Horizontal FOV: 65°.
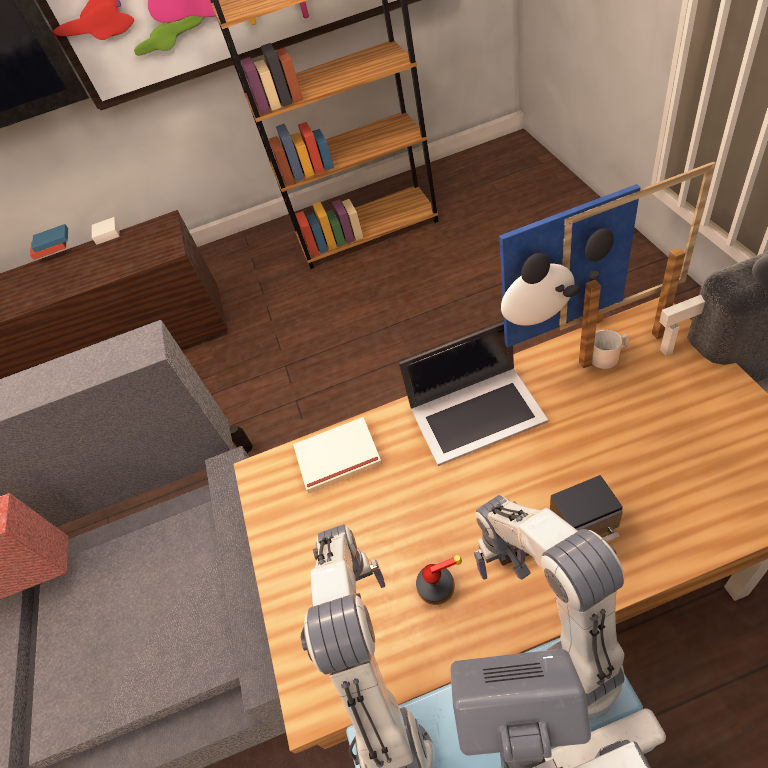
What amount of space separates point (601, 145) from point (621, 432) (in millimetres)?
2290

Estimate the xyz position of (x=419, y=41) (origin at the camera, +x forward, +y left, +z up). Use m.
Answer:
(3.656, -0.217, 2.093)

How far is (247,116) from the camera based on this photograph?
3.641 meters

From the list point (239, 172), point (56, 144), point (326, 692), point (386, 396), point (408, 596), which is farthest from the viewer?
point (239, 172)

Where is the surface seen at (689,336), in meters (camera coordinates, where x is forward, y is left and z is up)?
(1.884, -0.962, 0.150)

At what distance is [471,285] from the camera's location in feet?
10.907

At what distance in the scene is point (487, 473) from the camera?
1.732 m

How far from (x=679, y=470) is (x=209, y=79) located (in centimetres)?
323.1

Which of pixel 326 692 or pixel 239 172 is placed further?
pixel 239 172

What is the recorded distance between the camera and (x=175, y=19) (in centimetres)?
301.2

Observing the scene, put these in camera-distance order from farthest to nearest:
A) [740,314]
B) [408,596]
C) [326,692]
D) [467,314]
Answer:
[467,314] → [740,314] → [408,596] → [326,692]

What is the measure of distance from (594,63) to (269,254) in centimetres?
215.9

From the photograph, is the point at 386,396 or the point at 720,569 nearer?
the point at 720,569

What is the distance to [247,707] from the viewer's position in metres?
1.588

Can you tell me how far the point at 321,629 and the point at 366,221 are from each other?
3.249 m

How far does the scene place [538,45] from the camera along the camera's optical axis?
363.4 centimetres

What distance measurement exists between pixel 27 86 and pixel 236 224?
1401 millimetres

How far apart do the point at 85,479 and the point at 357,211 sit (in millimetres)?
2432

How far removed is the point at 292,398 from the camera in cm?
304.9

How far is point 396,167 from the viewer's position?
413.6 centimetres

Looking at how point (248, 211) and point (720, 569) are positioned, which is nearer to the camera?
point (720, 569)

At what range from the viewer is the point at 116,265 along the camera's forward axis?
307.0cm

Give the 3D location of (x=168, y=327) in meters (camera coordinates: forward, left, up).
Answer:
(3.288, 1.184, 0.311)
